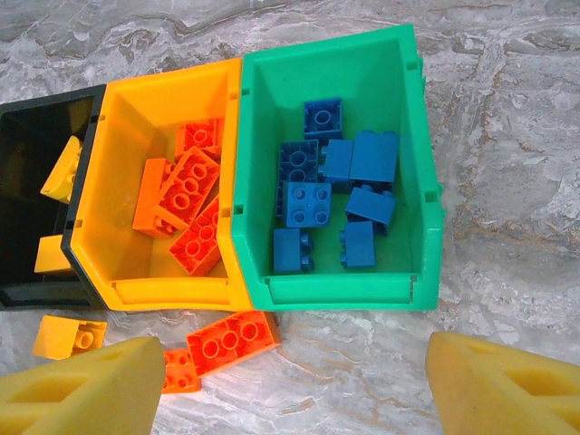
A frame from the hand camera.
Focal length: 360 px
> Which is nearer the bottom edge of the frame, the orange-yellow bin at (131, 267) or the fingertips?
The fingertips are closer to the bottom edge than the orange-yellow bin at (131, 267).
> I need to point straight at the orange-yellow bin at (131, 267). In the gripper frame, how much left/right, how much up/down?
Move the gripper 13.1 cm to the left and 8.9 cm down.
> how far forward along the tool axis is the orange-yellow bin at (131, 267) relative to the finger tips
About 17.6 cm along the axis.
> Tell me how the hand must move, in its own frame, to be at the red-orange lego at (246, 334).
Using the gripper's own axes, the move from the fingertips to the red-orange lego at (246, 334) is 3.3 cm to the left, 11.4 cm down and 12.6 cm forward.
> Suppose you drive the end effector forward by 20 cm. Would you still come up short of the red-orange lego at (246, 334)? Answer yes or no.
no
